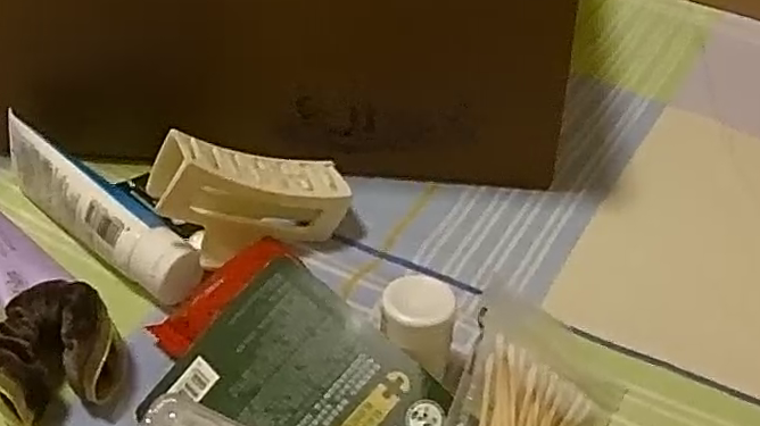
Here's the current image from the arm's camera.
**Question:** Which should a helper touch first if told to work through the objects from left to right in this photo, the green packet near 295,370 or the dark scrunchie?
**Answer:** the dark scrunchie

**Question:** If you subtract the horizontal image position of the dark scrunchie from that of the green packet near 295,370, measured from the left edge, is the result positive?
**Answer:** yes

**Question:** Which way should a virtual pan shift the view, right or left, so that the open brown box near 238,75 drifts toward the edge?
**Answer:** right

